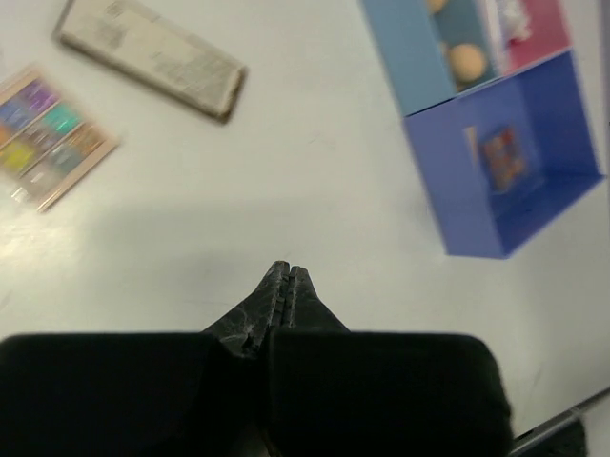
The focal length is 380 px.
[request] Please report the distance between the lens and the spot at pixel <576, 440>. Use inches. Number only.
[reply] 21.3
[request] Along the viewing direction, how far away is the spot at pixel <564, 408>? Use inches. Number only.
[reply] 21.6
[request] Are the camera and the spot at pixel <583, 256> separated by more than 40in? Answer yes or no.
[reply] No
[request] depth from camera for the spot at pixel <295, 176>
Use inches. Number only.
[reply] 13.6
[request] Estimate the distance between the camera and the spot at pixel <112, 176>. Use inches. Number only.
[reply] 10.8
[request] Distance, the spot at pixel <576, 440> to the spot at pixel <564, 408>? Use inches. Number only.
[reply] 1.7
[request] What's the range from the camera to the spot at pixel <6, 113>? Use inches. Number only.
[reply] 9.5
